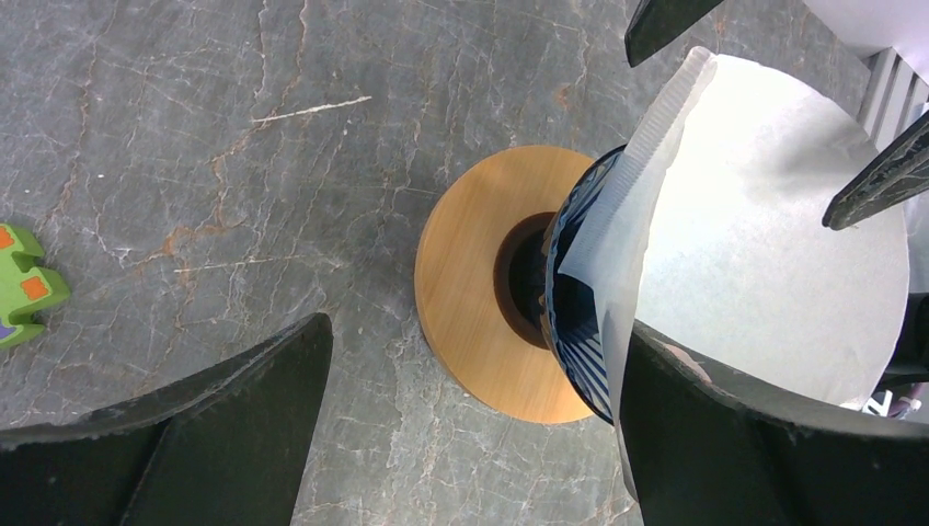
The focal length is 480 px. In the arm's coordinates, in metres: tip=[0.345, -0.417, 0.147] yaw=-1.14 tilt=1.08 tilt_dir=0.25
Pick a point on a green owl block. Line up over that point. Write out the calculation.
Green owl block: pixel (33, 289)
Where the gripper would land: (435, 327)
Gap right in the image: about -0.159 m
Gap up in the image: about 0.017 m
Image right, in the arm's axes = (cos(yaw), sin(yaw)) = (cos(-1.14), sin(-1.14)) = (0.418, -0.909)
Image up, in the arm's axes = (-sin(yaw), cos(yaw)) = (0.909, 0.418)
Move = gap right * image right + gap up * image up = -0.159 * (0.418, -0.909) + 0.017 * (0.909, 0.418) = (-0.051, 0.152) m
Target = tip + move = (0.345, -0.417) + (-0.051, 0.152) = (0.294, -0.265) m
Distance to move = sqrt((-0.051)^2 + 0.152^2) = 0.160 m
Lined up already (within 0.02 m)? 0.160 >= 0.02, so no
